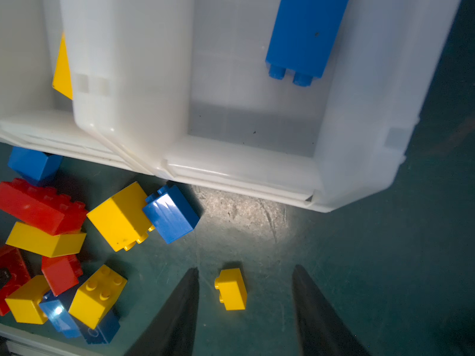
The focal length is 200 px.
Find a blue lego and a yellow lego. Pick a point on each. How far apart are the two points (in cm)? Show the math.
Blue lego: pixel (308, 20), depth ~ 10.1 cm
Yellow lego: pixel (118, 218), depth ~ 16.2 cm
Offset in the image plane ~ 17.2 cm
Depth offset = 16.2 - 10.1 = 6.1 cm
Straight-line distance = sqrt(offset in the image plane**2 + depth offset**2) = sqrt(17.2**2 + 6.1**2) = 18.2 cm
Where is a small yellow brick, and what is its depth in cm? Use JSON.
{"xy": [27, 238], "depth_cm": 18.3}
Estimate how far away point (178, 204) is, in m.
0.171
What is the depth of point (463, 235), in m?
0.152
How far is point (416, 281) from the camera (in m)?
0.169
